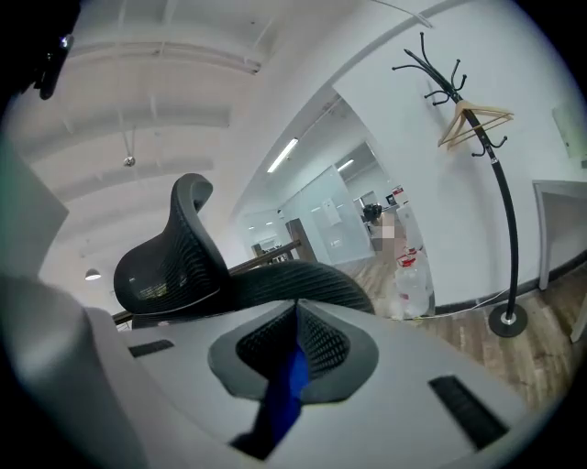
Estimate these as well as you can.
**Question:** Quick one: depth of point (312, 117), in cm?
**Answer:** I'd say 124.5 cm.

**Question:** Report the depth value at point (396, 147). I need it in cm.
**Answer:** I'd estimate 73.0 cm.

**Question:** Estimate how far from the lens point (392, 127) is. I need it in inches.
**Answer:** About 27.6 in from the camera.

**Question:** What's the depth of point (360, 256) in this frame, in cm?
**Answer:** 315.2 cm.

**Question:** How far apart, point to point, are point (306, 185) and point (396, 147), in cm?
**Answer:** Approximately 306.7 cm.

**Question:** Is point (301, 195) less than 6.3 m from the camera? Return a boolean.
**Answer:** True

